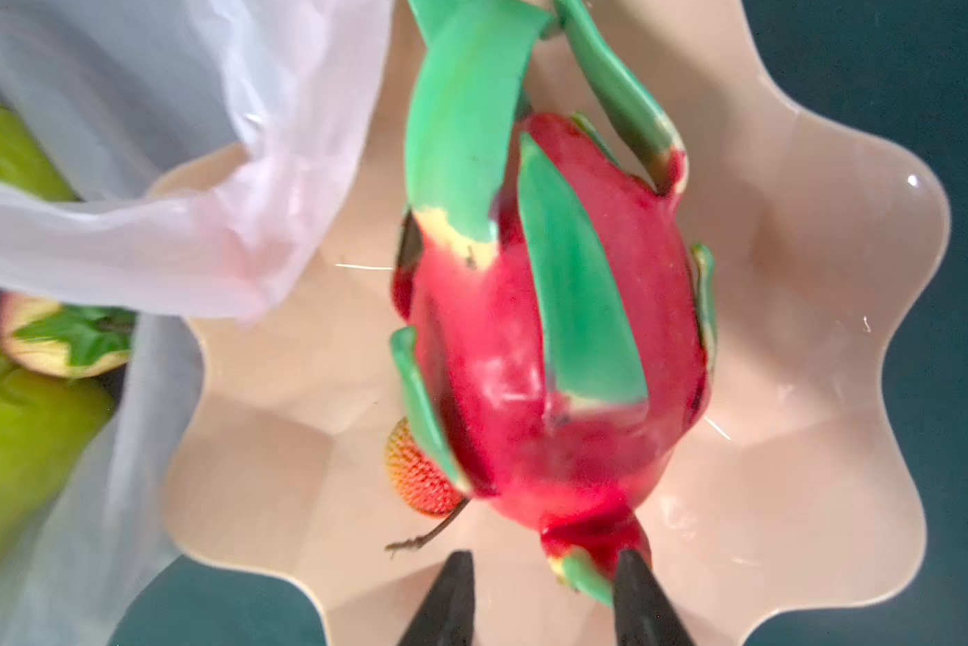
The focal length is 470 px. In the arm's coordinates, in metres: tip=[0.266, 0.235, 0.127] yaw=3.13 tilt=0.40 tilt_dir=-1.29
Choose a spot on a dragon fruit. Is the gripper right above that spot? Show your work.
Dragon fruit: at (505, 343)
Going straight down, the gripper lands at: (535, 534)
Error right in the picture ≈ -0.005 m
Error up in the picture ≈ 0.045 m
Picture right, in the arm's axes = (cos(yaw), sin(yaw)) = (cos(3.13), sin(3.13)) = (-1.000, 0.012)
Picture up, in the arm's axes = (-sin(yaw), cos(yaw)) = (-0.012, -1.000)
Move = error right × picture right + error up × picture up = -0.005 × (-1.000, 0.012) + 0.045 × (-0.012, -1.000) = (0.004, -0.045) m
Target = tip + move = (0.266, 0.235) + (0.004, -0.045) = (0.270, 0.190) m
Length of the move = √(0.004² + (-0.045)²) = 0.045 m
Lined up (within 0.02 m)? 0.045 ≥ 0.02, so no
